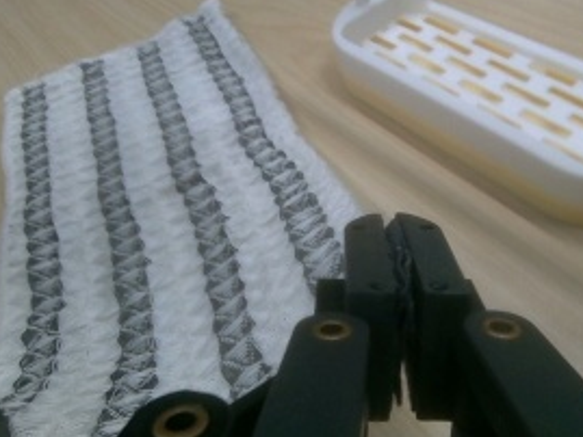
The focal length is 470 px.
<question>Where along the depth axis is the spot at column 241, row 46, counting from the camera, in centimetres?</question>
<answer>26.9 centimetres</answer>
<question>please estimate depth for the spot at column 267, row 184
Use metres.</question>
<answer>0.195 metres</answer>
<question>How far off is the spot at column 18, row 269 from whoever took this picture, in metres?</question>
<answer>0.202 metres</answer>
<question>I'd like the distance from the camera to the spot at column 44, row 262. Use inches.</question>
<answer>7.8 inches</answer>
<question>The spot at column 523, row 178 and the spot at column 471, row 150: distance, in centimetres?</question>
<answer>2.4 centimetres</answer>
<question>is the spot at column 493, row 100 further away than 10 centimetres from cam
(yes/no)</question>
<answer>yes</answer>
